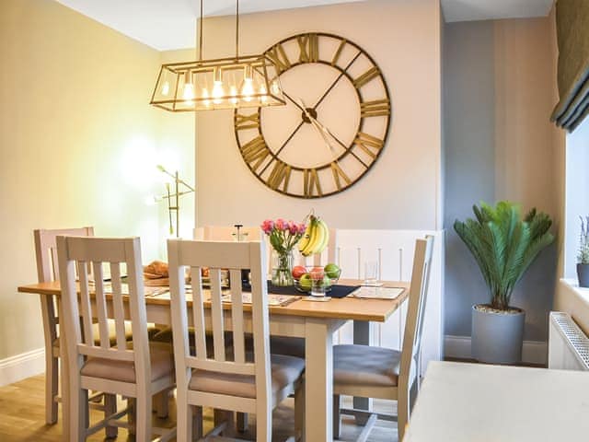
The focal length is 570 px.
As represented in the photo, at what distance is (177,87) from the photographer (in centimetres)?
296

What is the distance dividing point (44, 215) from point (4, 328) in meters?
0.80

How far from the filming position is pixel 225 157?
436 centimetres

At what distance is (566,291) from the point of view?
132 inches

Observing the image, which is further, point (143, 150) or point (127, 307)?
point (143, 150)

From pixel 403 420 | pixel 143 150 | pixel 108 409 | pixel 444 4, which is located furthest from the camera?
pixel 143 150

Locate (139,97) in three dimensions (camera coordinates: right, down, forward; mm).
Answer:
(-1363, -1088, 4980)

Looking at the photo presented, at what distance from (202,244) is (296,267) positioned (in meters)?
0.75

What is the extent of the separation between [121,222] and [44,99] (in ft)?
3.97

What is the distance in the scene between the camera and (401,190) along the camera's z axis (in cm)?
397

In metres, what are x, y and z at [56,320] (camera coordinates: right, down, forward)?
(-1.28, 0.54, 3.05)

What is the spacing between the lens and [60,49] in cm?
412

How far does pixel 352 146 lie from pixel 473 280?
4.62ft

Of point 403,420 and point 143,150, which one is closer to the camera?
point 403,420

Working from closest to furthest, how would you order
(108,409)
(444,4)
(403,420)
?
1. (403,420)
2. (108,409)
3. (444,4)

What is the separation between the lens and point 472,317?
13.2 ft

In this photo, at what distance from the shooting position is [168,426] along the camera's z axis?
2.99 metres

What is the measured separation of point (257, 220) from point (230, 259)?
2.20 m

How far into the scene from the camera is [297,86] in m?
4.15

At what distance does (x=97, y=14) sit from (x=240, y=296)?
313 cm

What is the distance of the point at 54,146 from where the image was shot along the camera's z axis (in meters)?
4.06

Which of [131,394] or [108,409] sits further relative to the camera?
[108,409]

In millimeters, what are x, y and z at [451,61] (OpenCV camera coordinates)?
(1208, -1229, 4363)
